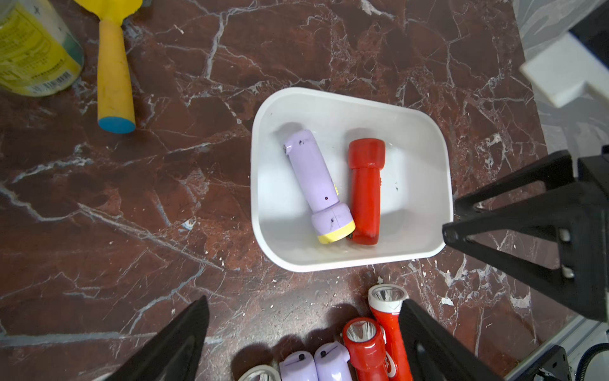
Physically, the lilac flashlight at pixel column 315, row 184 is about 11.8 cm in length.
The width of the lilac flashlight at pixel column 315, row 184 is 3.6 cm.
Looking at the yellow toy shovel at pixel column 113, row 76 and the red flashlight at pixel column 365, row 191, what sits nearer the lens is the yellow toy shovel.
From the viewpoint of this photo, the lilac flashlight at pixel column 315, row 184 is 23.6 cm away.
